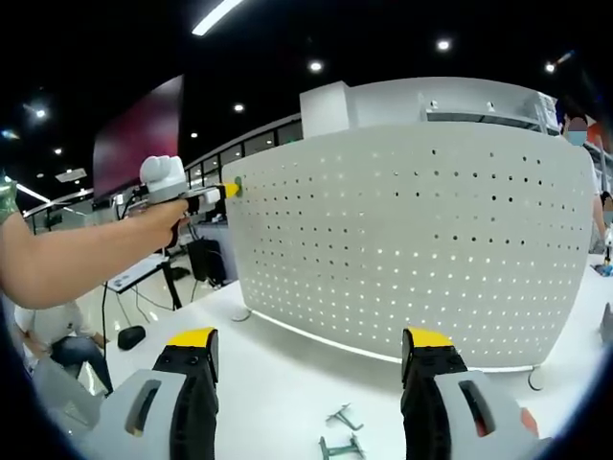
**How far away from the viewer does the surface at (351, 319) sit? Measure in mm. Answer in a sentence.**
From the viewpoint of this photo, the surface at (351, 319) is 319 mm away.

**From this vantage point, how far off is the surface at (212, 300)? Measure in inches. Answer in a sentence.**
Seen from the camera, the surface at (212, 300) lies at a depth of 22 in.

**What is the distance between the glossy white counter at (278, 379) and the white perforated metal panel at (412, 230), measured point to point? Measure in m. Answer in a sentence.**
Measured point to point, the glossy white counter at (278, 379) and the white perforated metal panel at (412, 230) are 0.31 m apart.

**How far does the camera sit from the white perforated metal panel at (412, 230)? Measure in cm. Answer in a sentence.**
The distance from the camera to the white perforated metal panel at (412, 230) is 23 cm.

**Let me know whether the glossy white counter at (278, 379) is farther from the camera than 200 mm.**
yes

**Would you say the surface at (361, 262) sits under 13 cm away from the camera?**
no

